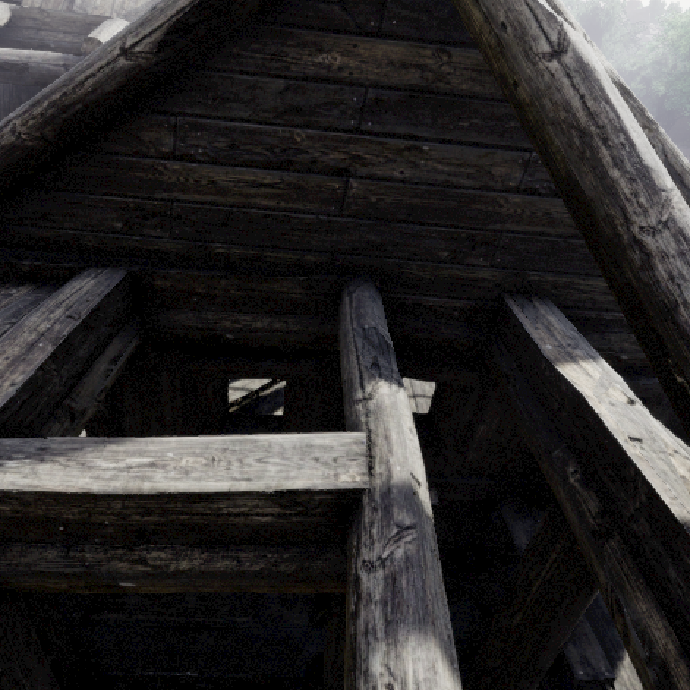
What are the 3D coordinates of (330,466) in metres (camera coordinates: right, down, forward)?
(-0.07, 0.59, 2.34)

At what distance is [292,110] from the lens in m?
3.73

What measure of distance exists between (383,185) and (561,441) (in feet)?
8.18

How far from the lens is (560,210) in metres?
4.15

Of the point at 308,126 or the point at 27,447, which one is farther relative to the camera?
the point at 308,126

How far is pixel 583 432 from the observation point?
307cm

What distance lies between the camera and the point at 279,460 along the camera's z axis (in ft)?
7.76

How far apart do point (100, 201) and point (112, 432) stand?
8.80 feet

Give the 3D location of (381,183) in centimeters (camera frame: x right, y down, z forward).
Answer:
(32, -142, 403)

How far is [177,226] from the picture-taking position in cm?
421

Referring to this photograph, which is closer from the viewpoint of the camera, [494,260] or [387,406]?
[387,406]

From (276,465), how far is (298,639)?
314cm

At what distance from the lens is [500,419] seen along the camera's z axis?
5714 mm

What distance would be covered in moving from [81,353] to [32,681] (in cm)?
209

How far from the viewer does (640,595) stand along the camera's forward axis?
2435 mm

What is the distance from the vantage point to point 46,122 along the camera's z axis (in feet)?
11.6

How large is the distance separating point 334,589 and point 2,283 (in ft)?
12.7

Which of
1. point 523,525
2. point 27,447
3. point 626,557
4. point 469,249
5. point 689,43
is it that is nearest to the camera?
point 27,447

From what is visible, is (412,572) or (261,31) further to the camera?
(261,31)

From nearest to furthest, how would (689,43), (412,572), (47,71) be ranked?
(412,572), (47,71), (689,43)

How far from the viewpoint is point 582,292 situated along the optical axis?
4.55m

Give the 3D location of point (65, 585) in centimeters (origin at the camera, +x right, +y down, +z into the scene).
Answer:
(-142, 122, 248)

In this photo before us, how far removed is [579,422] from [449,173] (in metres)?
2.27
